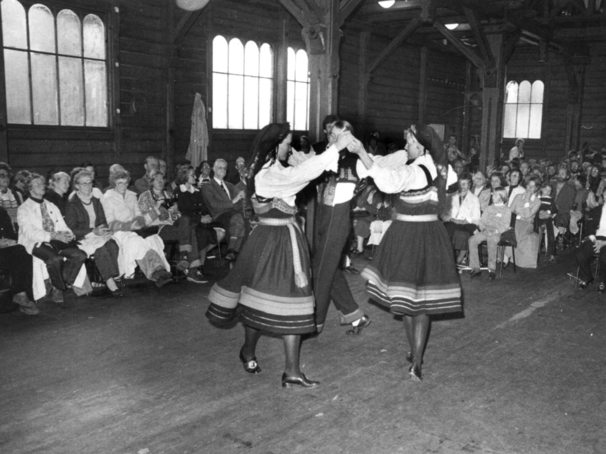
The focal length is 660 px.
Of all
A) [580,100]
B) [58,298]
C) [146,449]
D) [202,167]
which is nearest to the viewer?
[146,449]

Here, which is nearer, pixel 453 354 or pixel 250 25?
pixel 453 354

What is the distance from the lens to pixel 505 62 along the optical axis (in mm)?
12667

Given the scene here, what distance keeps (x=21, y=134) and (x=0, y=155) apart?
43cm

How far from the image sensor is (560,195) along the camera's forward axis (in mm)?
9519

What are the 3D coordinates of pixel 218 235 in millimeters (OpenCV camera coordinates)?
(-1012, 97, 7831)

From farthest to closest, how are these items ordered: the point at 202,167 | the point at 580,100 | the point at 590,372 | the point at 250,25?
the point at 580,100
the point at 250,25
the point at 202,167
the point at 590,372

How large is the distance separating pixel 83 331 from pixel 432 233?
9.61 ft

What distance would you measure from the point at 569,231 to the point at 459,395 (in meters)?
6.53

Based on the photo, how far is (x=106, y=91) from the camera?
9.88 meters

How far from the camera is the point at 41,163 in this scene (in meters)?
9.11

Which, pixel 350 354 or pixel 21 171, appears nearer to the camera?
pixel 350 354

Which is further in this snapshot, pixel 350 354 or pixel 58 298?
pixel 58 298

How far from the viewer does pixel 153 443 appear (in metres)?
3.36

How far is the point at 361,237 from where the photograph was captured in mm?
8677

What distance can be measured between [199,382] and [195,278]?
303 centimetres

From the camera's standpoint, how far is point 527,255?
8.16 metres

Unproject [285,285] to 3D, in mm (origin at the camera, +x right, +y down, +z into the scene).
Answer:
(-105, 349, 3940)

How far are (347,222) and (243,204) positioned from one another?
3.17 m

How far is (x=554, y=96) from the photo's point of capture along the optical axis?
737 inches

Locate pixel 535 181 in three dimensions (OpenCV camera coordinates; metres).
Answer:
(2.89, -0.57, 8.14)

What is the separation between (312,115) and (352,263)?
1939 mm

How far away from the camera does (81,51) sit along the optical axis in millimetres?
9471
